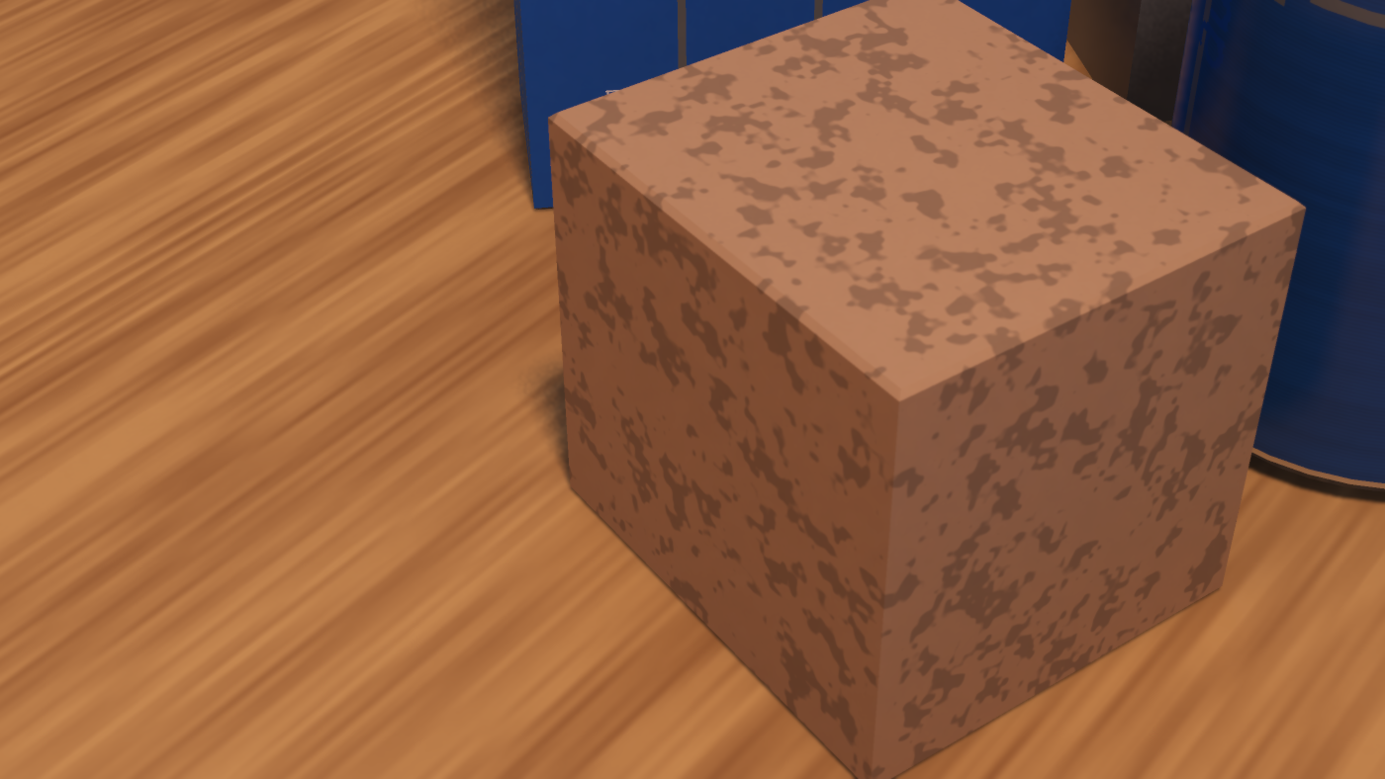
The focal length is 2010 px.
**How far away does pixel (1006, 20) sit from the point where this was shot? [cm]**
33.1 centimeters

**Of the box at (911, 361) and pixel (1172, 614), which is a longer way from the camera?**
pixel (1172, 614)

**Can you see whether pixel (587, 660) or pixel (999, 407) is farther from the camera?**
pixel (587, 660)

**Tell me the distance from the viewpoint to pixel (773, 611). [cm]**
24.8 centimeters

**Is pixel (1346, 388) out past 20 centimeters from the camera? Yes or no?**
yes

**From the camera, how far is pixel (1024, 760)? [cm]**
24.8 centimeters

